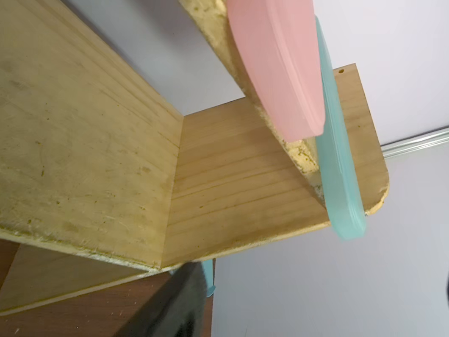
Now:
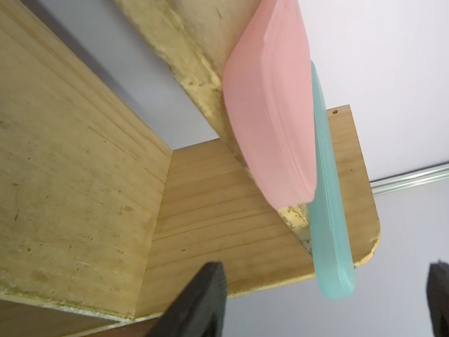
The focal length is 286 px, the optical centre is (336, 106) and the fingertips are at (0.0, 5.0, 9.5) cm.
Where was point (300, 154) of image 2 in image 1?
[306, 81]
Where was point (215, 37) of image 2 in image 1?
out of view
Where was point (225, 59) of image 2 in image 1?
out of view
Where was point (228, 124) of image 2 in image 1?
[236, 55]
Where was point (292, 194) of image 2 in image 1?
[303, 125]
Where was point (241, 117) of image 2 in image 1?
[248, 45]
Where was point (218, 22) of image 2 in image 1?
out of view
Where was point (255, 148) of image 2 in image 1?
[264, 79]
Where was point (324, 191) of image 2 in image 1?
[332, 138]
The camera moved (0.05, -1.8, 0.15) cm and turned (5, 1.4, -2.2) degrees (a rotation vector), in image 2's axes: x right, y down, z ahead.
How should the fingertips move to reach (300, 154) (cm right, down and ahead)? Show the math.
Match in image 1: (306, 81)
Lens distortion: small, but non-square pixels can throw off triangulation
Estimated depth ≈ 12.5 cm
Right of the camera = (x - centre x) * depth / focal length = (300 - 336) * 12.5 / 286 = -1.6 cm
Down from the camera = (y - centre y) * depth / focal length = (154 - 106) * 12.5 / 286 = 2.1 cm
Offset = (right, down, depth) - fingertips = (-1.6, 2.1, 12.5) - (0.0, 5.0, 9.5) = (-1.6, -2.9, 3.0) cm
Would the fingertips close on that exact spot? no
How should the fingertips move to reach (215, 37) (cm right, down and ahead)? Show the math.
Match in image 1: out of view, so can't triangulate
Estimated depth ≈ 11.0 cm
Right of the camera ≈ -4.7 cm
Down from the camera ≈ -2.5 cm
Offset = (right, down, depth) - fingertips = (-4.7, -2.5, 11.0) - (0.0, 5.0, 9.5) = (-4.7, -7.5, 1.5) cm
Would the fingertips close on that exact spot? no
